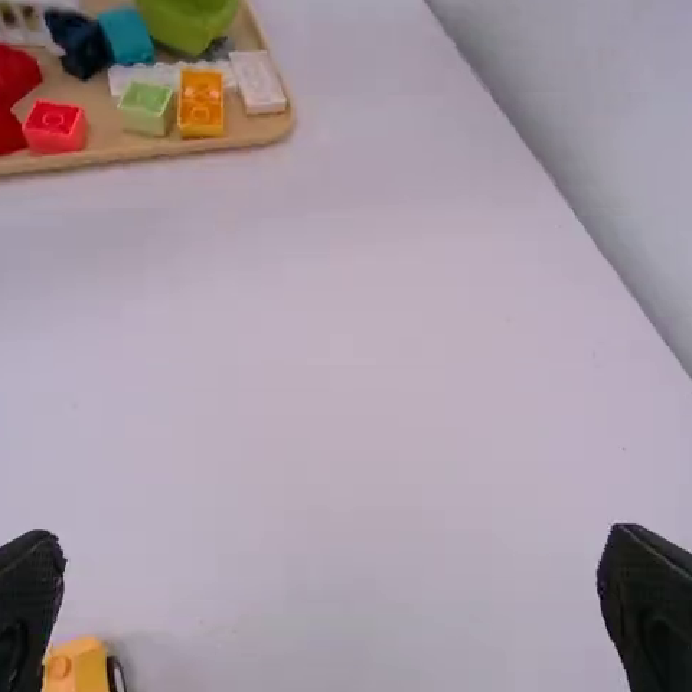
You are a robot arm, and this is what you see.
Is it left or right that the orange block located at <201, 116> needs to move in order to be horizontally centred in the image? right
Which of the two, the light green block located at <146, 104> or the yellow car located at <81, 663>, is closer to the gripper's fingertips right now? yellow car
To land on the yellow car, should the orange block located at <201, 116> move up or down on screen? down
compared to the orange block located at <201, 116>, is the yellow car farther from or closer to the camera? closer
